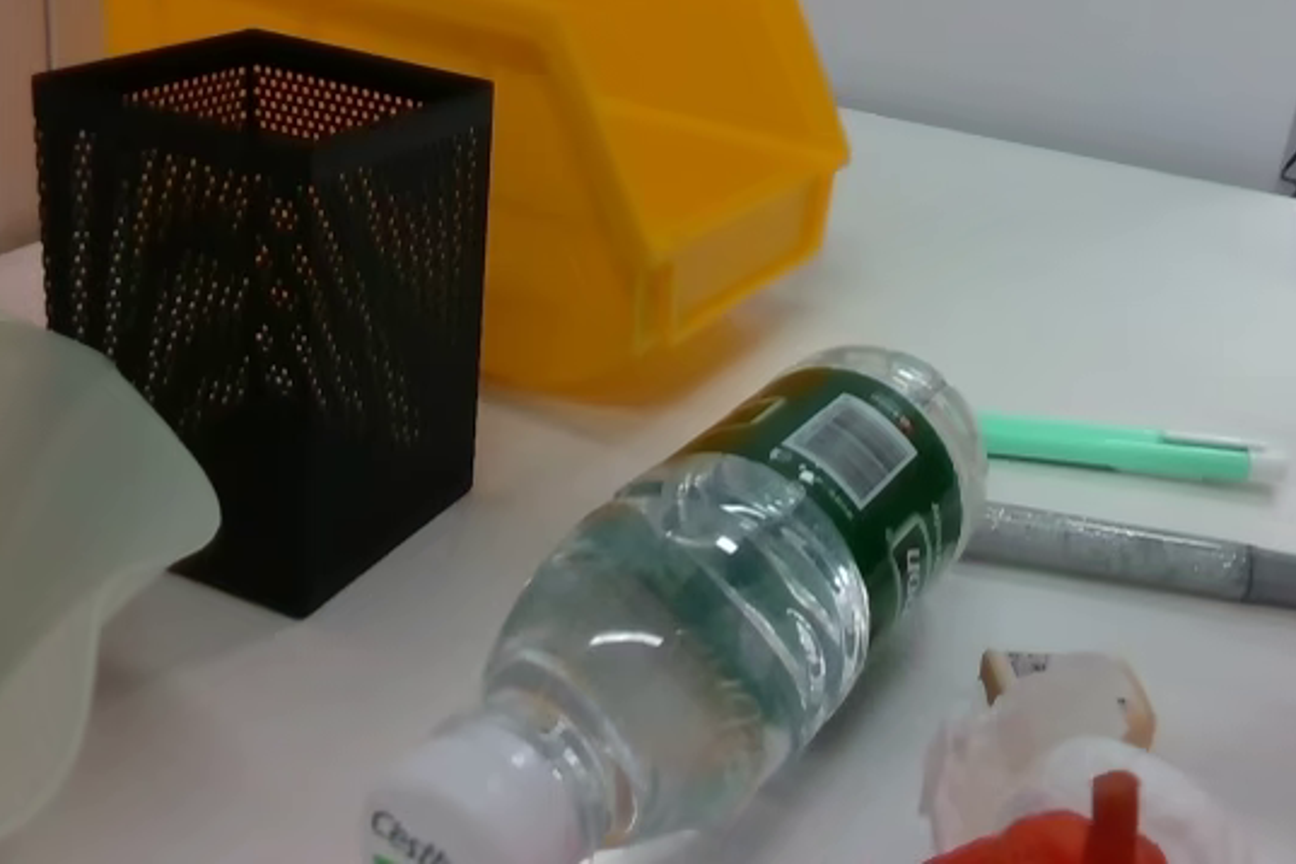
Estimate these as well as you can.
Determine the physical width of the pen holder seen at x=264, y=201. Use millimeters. Somewhere near 96 millimeters.
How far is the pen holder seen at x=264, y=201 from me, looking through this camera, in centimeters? 29.5 centimeters from the camera.
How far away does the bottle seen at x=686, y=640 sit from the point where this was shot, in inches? Around 10.0 inches.
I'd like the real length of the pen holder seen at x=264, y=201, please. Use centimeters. Best guess, 14.1 centimeters.
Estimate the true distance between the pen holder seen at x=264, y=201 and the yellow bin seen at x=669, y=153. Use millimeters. Around 244 millimeters, point to point.
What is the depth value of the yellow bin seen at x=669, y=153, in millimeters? Its depth is about 525 millimeters.
